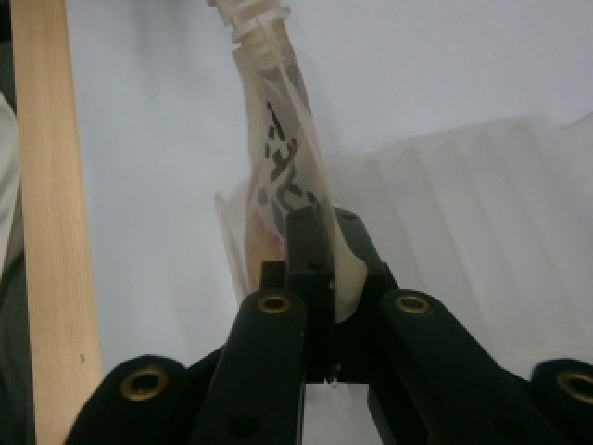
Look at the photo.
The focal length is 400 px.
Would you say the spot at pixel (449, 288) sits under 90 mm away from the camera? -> No.
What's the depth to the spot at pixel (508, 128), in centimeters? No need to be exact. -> Approx. 26 cm.
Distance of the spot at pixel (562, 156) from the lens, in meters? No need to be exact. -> Approx. 0.26 m.
